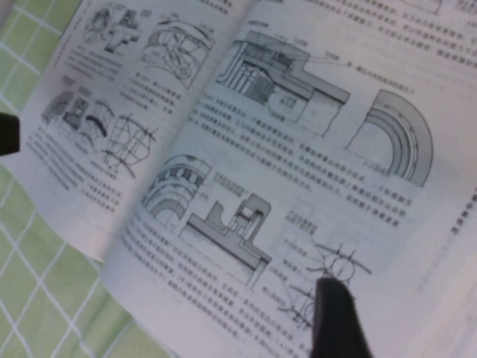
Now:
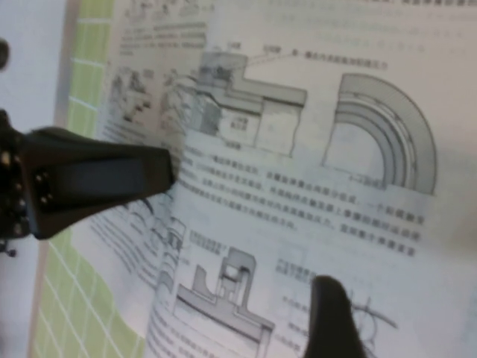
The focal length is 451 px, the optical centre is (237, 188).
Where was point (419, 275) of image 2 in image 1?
[399, 239]
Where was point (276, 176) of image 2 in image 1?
[307, 148]
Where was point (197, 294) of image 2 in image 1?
[209, 223]
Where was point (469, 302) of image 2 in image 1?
[430, 262]
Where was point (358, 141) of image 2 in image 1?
[379, 138]
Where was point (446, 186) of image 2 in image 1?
[434, 183]
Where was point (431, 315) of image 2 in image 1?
[401, 267]
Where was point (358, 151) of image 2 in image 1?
[377, 145]
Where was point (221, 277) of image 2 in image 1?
[237, 214]
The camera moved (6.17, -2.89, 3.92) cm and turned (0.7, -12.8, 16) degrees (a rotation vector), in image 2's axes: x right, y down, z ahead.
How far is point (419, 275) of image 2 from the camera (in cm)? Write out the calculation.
In image 1: (399, 239)
Lens distortion: small
With the camera's turn undone = (399, 239) rotated by (-0.7, 12.8, -16) degrees = (534, 184)
Shift in x = 534 - 419 = 115 px
Pixels from centre = 534 - 237 = 297 px
Depth = (focal length * move right - pixels from centre * move ahead) / shift = (451 * 6.17 - 297 * 3.92) / 115 = (2782.67 - 1164.24) / 115 = 1618.43 / 115 = 14.1 cm
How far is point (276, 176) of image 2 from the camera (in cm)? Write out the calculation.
In image 1: (307, 148)
Lens distortion: small
With the camera's turn undone = (307, 148) rotated by (-0.7, 12.8, -16) degrees = (400, 118)
Shift in x = 400 - 276 = 124 px
Pixels from centre = 400 - 237 = 163 px
Depth = (focal length * move right - pixels from centre * move ahead) / shift = (451 * 6.17 - 163 * 3.92) / 124 = (2782.67 - 638.96) / 124 = 2143.71 / 124 = 17.3 cm
